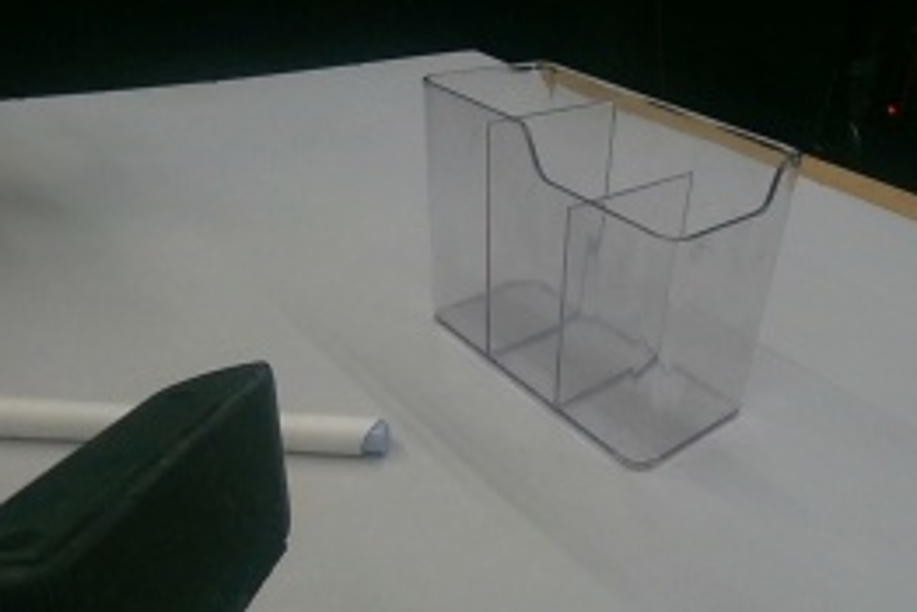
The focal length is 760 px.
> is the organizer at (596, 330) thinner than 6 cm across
No.
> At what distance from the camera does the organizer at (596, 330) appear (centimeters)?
24.8 cm.
